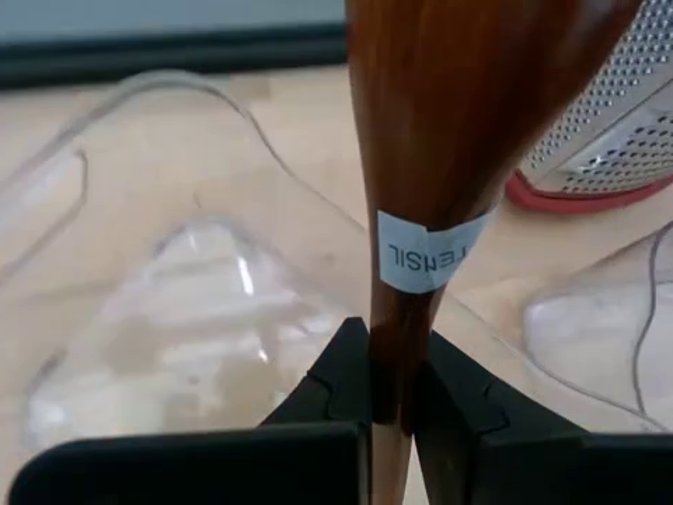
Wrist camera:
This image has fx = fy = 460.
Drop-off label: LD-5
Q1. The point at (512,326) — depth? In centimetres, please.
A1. ~27.1 centimetres

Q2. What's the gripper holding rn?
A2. A brown wooden utensil

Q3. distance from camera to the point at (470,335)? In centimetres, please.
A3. ~26.4 centimetres

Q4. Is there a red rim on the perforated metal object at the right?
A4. Yes, there is.

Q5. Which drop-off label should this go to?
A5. It should go to LD-5.

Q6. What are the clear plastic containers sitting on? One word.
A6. Table

